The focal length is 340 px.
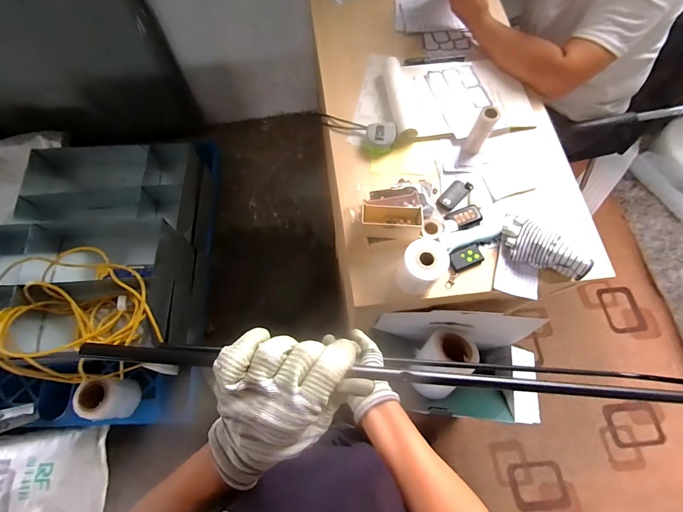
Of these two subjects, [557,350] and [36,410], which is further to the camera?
[557,350]

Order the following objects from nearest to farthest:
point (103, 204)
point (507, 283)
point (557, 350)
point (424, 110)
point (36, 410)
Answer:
1. point (507, 283)
2. point (424, 110)
3. point (36, 410)
4. point (103, 204)
5. point (557, 350)

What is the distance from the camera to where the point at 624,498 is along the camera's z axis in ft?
3.756

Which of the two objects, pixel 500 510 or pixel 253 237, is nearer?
pixel 500 510

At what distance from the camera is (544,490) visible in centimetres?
115.4

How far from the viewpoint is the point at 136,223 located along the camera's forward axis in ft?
3.646

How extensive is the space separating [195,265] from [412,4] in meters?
1.006

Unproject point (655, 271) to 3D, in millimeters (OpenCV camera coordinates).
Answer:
(1286, 66, 1493)

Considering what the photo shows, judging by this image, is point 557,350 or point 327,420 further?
point 557,350

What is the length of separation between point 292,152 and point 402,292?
1.186 metres

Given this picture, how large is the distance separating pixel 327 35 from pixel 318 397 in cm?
92.9

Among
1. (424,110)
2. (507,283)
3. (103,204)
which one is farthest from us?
(103,204)

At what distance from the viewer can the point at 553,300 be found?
1.428 m

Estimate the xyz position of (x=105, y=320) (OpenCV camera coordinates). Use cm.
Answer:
(-65.5, 18.0, 90.2)

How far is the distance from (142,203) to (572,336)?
1.672 metres

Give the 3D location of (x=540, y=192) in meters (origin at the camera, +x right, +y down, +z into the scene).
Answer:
(0.406, -0.129, 0.732)

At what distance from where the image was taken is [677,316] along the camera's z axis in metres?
1.419

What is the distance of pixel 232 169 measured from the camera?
158.9 centimetres

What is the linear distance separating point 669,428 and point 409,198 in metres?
1.336

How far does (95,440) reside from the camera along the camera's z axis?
1.059 meters

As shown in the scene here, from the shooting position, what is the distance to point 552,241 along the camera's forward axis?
0.646 m

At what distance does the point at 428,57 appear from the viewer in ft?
2.814

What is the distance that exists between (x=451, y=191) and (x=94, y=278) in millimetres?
1029
